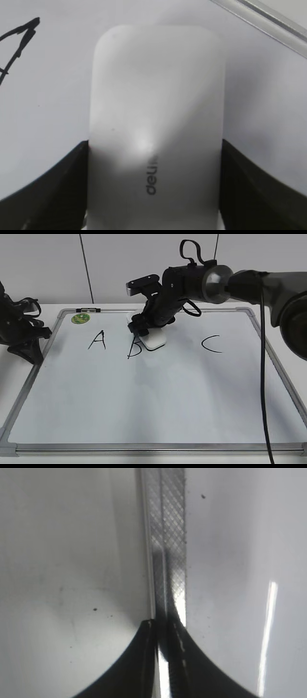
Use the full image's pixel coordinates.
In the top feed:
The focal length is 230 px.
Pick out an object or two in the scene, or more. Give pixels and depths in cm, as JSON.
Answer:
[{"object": "flat white plastic eraser", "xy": [155, 129], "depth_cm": 10.1}]

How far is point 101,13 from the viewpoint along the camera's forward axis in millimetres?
202

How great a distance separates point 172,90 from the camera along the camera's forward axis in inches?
4.02

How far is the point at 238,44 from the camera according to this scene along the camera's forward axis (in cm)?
19.4

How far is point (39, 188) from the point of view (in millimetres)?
77

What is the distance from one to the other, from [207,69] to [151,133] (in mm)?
37

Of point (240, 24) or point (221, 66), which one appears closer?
point (221, 66)

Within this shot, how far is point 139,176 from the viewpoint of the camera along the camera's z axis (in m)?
0.101

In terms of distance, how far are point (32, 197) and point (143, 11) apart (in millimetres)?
171

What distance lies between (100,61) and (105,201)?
61 millimetres

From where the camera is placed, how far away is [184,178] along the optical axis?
0.101 meters

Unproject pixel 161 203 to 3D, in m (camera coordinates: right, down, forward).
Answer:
(0.003, 0.041, 0.101)

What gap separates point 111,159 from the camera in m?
0.101

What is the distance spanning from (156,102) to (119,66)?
23 millimetres

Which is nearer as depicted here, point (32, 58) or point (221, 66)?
point (221, 66)

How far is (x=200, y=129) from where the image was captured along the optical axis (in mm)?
102

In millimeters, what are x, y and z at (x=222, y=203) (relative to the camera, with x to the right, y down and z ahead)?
(30, 42, 104)
